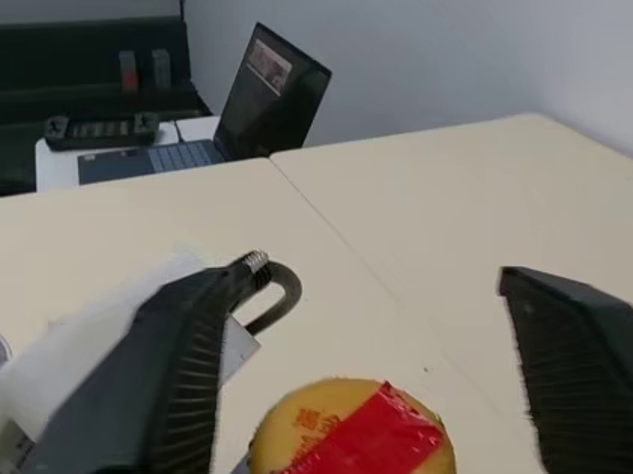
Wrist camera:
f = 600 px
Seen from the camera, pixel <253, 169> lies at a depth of 25.4 inches.
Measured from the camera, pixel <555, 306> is 3.3 inches away.
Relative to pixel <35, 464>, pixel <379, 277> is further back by 16.6 inches.
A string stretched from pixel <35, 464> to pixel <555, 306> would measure 2.7 inches.
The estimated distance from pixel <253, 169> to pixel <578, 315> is 23.0 inches.
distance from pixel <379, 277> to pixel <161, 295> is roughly 15.9 inches
